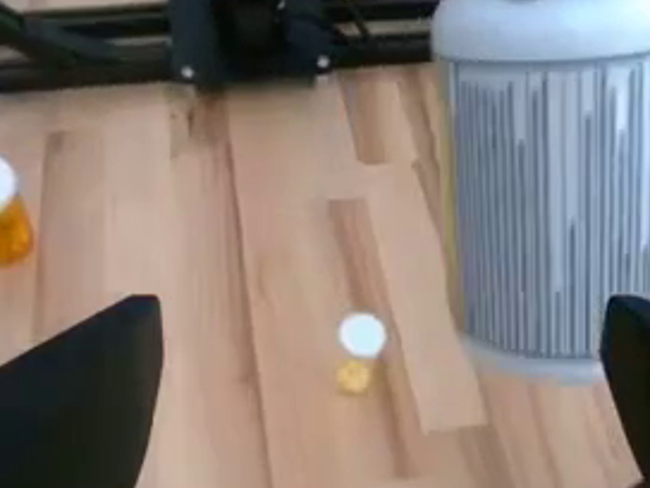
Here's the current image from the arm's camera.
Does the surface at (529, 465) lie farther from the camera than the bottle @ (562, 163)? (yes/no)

Yes.

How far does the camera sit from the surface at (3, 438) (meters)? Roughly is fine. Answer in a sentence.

The depth of the surface at (3, 438) is 0.07 meters.

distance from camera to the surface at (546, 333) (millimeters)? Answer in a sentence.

In camera coordinates, the surface at (546, 333) has a depth of 205 millimeters.

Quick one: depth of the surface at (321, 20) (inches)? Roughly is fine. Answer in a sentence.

Looking through the camera, the surface at (321, 20) is about 24 inches away.

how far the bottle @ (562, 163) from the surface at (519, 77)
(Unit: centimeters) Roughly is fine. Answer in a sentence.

The bottle @ (562, 163) and the surface at (519, 77) are 2 centimeters apart.

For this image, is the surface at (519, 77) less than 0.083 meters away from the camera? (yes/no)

No.

